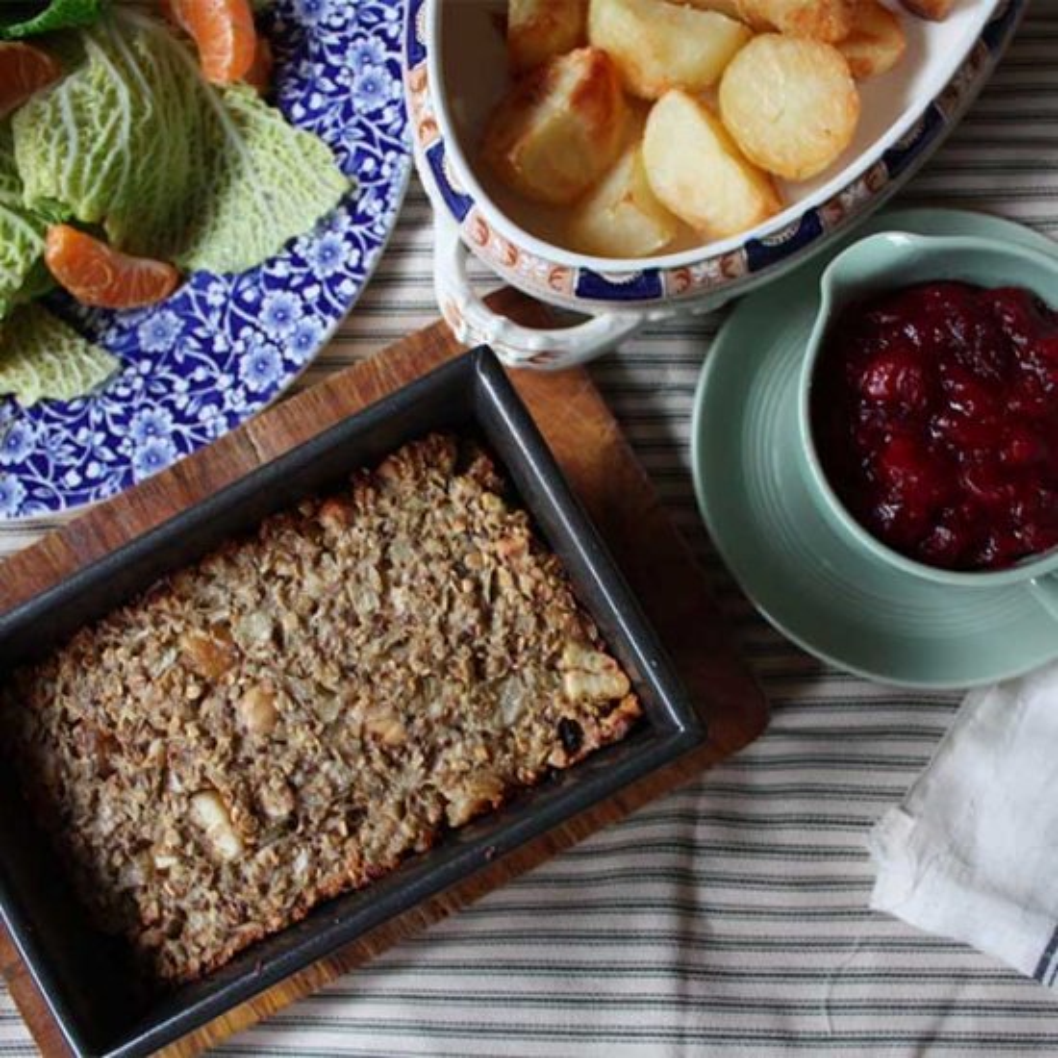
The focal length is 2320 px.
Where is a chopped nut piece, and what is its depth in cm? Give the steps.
Position in the image: (216, 824)
Opposite edges: (199, 793), (233, 858)
Span in pixels = sqrt((233 - 199)**2 + (858 - 793)**2) = 73 px
Actual span ~ 2.3 cm
Distance = focal length * actual span / span in pixels = 2320 * 2.3 / 73 = 73.1 cm
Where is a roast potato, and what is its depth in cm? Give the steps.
Position in the image: (558, 127)
Opposite edges: (512, 187), (610, 60)
Span in pixels = sqrt((610 - 512)**2 + (187 - 60)**2) = 160 px
Actual span ~ 5.0 cm
Distance = focal length * actual span / span in pixels = 2320 * 5.0 / 160 = 72.5 cm
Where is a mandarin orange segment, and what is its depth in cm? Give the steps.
Position in the image: (104, 272)
Opposite edges: (45, 251), (170, 293)
Span in pixels = sqrt((170 - 45)**2 + (293 - 251)**2) = 132 px
Actual span ~ 4.5 cm
Distance = focal length * actual span / span in pixels = 2320 * 4.5 / 132 = 79.1 cm
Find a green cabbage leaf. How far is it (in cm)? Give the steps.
Position in the image: (172, 154)
Opposite edges: (29, 100), (322, 216)
Span in pixels = sqrt((322 - 29)**2 + (216 - 100)**2) = 315 px
Actual span ~ 10.9 cm
Distance = focal length * actual span / span in pixels = 2320 * 10.9 / 315 = 80.3 cm
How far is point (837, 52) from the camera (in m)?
0.72
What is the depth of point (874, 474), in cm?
71.2
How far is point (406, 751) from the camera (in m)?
0.73
